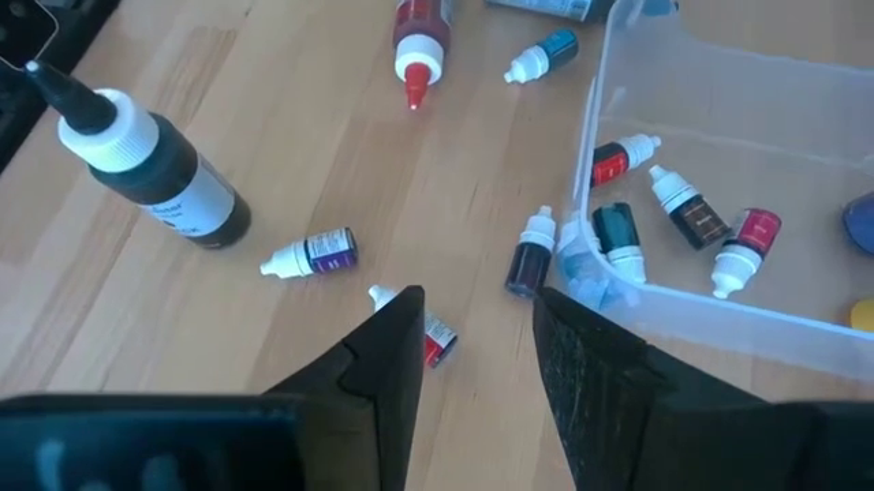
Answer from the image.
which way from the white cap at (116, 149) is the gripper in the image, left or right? right
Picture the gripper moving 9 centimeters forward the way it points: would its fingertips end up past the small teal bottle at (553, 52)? No.
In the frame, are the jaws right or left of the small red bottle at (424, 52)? right
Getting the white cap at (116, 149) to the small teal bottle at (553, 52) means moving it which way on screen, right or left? right
